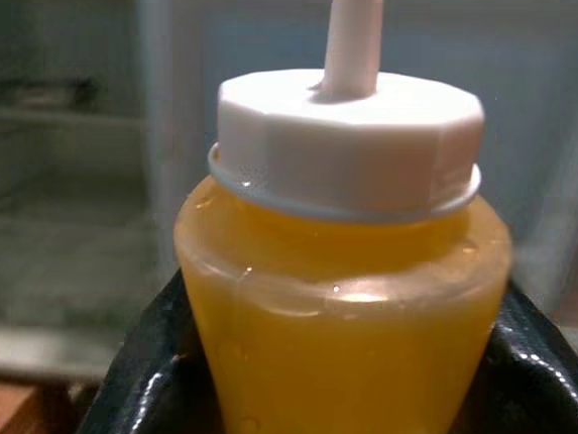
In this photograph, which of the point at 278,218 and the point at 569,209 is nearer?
the point at 278,218

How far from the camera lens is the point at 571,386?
54 mm

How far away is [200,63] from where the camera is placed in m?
0.308

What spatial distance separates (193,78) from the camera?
0.314 metres

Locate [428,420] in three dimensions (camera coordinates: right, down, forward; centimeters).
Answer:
(2.1, 3.0, 6.0)

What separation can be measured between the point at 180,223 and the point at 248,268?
1.7 centimetres

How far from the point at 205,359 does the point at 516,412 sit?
4.5 centimetres

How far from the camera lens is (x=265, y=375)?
5.6 centimetres

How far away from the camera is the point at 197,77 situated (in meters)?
0.315

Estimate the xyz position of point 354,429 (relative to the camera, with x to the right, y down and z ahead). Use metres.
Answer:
(0.009, 0.030, 0.058)

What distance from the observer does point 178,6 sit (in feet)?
0.926

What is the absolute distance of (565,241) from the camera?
0.298 meters

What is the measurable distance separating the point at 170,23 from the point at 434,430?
30.0cm

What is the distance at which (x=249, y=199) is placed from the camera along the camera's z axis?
58 millimetres

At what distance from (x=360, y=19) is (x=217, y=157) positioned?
0.030 metres

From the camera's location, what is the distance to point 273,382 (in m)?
0.056

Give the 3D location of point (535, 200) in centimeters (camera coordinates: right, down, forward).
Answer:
(18.9, -1.3, 30.6)

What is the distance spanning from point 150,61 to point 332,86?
276 mm

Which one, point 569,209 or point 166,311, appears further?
point 569,209

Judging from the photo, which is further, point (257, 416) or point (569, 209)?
point (569, 209)

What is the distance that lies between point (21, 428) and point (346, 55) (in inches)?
32.71
